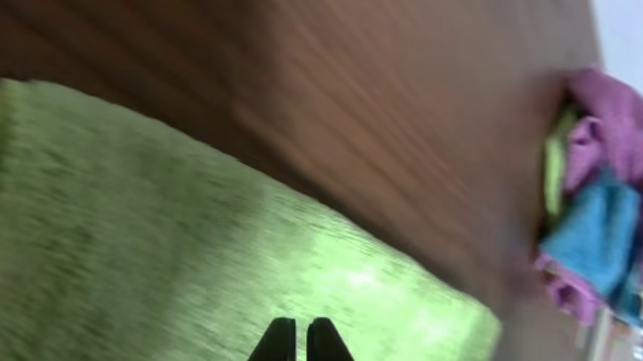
the point at (370, 126) camera range: 8.0 inches.
distance from the point at (90, 2) to the point at (333, 14): 3.6 inches.
the point at (112, 193)–the point at (370, 126) distance: 4.8 inches.
the point at (552, 62) minus the point at (257, 272) depth: 9.8 inches.
the point at (112, 193) distance from viewpoint: 4.4 inches.
more remote of the point at (333, 14) and the point at (468, 51): The point at (468, 51).
